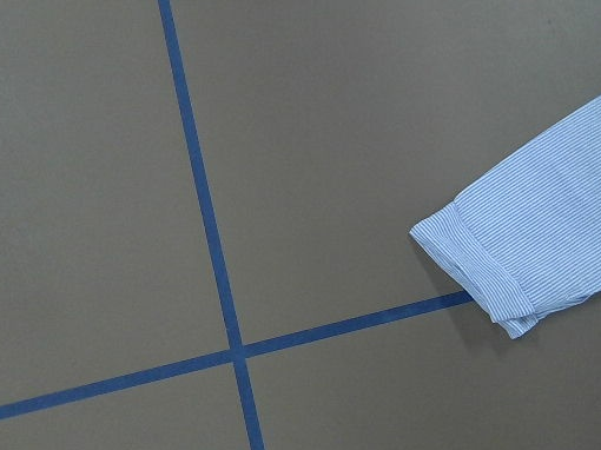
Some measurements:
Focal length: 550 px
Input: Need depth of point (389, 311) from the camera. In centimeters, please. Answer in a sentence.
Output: The z-distance from the camera to point (389, 311) is 42.3 cm.
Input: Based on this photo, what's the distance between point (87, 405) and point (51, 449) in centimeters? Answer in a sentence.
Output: In the real scene, point (87, 405) and point (51, 449) are separated by 4.0 cm, point to point.
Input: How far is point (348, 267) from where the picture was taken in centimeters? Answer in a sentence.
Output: Point (348, 267) appears at a camera distance of 43.2 cm.
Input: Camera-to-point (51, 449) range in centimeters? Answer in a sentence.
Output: Measured from the camera, point (51, 449) is 41.5 cm away.
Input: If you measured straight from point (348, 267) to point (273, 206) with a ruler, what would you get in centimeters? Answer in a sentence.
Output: The distance separating point (348, 267) and point (273, 206) is roughly 7.8 cm.
